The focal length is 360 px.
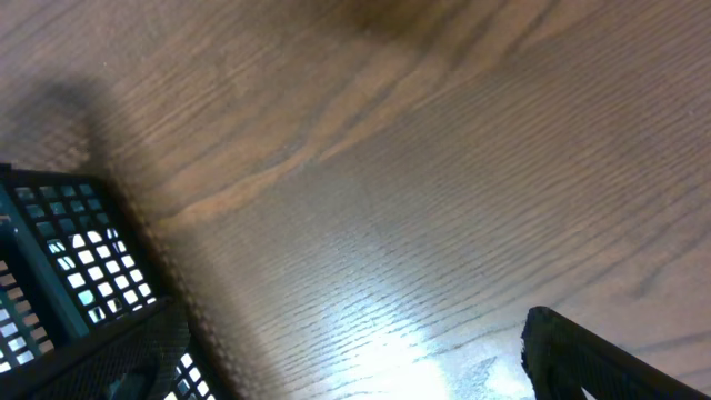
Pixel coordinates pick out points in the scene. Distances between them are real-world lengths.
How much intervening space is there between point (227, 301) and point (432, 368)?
16.4cm

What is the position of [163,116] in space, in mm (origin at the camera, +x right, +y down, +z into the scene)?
(-142, -62, 270)

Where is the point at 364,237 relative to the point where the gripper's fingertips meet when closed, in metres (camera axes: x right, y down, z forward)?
(0.009, -0.007, 0.164)

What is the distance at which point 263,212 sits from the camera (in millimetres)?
268

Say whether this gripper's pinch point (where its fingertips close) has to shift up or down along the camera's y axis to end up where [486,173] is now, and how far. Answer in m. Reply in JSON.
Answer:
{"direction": "up", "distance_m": 0.051}

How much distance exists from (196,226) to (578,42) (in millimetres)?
292

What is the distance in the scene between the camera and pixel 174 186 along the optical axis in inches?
10.86

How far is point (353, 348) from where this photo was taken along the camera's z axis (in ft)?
0.885

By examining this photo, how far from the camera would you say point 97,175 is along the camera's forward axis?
0.933ft

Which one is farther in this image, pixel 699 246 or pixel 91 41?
pixel 91 41

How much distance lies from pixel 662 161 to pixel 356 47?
20.9 centimetres

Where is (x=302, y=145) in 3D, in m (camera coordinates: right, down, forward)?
(-0.035, -0.038, 0.257)

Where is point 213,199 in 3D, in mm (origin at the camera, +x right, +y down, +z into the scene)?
(-105, 1, 272)

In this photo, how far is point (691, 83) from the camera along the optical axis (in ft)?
0.711

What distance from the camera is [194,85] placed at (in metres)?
0.264

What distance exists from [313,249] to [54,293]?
153mm

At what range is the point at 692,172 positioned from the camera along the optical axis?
22.2cm

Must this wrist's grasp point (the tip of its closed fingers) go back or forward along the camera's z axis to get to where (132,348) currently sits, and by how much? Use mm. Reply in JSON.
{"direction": "back", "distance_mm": 19}

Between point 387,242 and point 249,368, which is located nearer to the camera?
point 387,242

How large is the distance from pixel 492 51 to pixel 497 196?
94 millimetres

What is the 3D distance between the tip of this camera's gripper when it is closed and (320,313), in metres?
0.185

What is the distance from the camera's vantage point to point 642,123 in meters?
0.223

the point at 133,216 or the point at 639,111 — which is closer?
the point at 639,111

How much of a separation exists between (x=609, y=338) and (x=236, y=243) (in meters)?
0.271

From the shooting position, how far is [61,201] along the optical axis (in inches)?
9.30
